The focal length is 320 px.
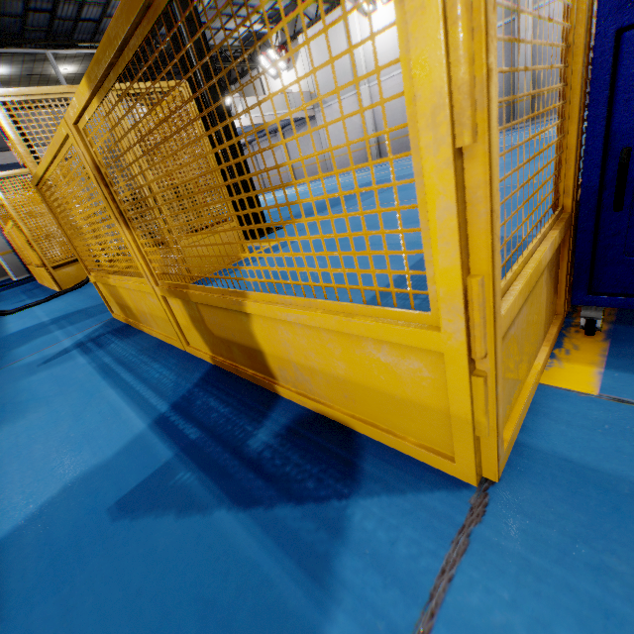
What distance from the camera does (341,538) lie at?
0.90m

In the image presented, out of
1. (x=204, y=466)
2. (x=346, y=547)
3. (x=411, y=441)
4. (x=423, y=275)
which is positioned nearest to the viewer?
(x=346, y=547)

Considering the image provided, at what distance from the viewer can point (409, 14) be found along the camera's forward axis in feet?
1.62

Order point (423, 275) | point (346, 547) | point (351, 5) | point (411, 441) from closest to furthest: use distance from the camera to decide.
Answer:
point (346, 547) → point (411, 441) → point (423, 275) → point (351, 5)

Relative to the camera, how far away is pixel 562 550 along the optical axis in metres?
0.75

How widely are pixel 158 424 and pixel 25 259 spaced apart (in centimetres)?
1058

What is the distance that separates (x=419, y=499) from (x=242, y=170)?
5979mm

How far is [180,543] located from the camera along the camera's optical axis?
3.31 ft

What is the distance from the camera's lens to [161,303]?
6.95 ft

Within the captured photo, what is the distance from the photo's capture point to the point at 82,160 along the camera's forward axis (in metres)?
1.80

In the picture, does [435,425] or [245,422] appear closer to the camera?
[435,425]

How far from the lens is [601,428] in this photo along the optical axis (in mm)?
980

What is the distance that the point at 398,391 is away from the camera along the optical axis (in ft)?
3.23

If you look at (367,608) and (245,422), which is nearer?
(367,608)

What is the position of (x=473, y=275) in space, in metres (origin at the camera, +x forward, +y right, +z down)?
(0.66, 0.33, -0.09)

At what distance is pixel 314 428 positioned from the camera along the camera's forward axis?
51.1 inches

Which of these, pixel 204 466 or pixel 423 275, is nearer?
pixel 204 466

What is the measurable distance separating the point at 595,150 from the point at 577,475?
1.04 metres

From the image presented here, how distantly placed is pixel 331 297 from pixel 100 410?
1673 millimetres

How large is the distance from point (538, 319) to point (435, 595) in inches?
37.0

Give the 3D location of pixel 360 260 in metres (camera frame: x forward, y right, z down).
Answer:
(3.14, 0.43, -0.56)

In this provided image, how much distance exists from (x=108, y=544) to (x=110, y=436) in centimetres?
67

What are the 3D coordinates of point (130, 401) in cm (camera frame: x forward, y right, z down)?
(188, -111, 50)
